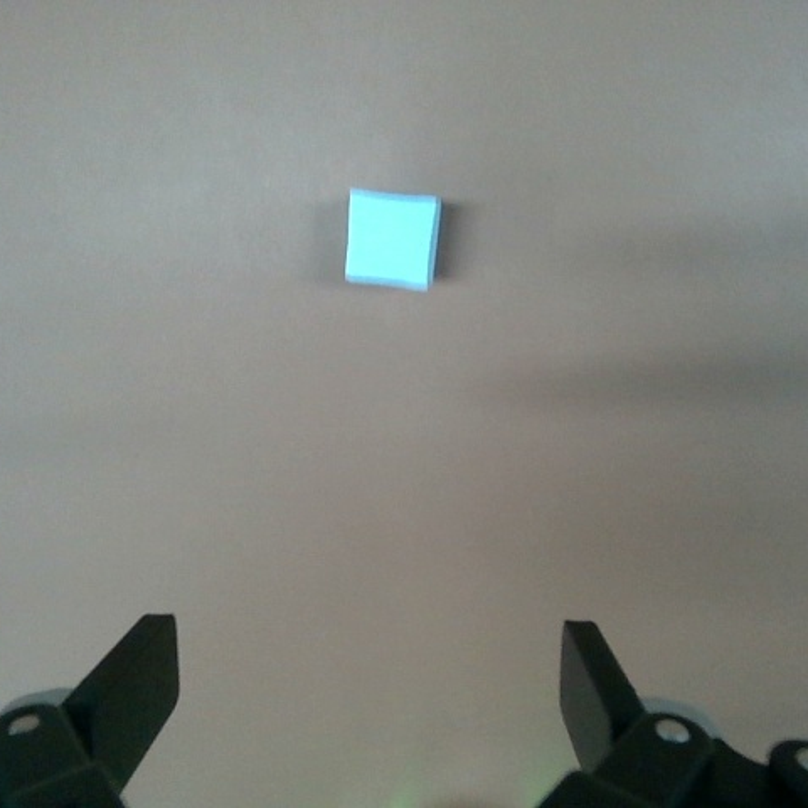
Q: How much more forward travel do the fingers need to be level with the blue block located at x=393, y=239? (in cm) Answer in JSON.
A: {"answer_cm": 31.3}
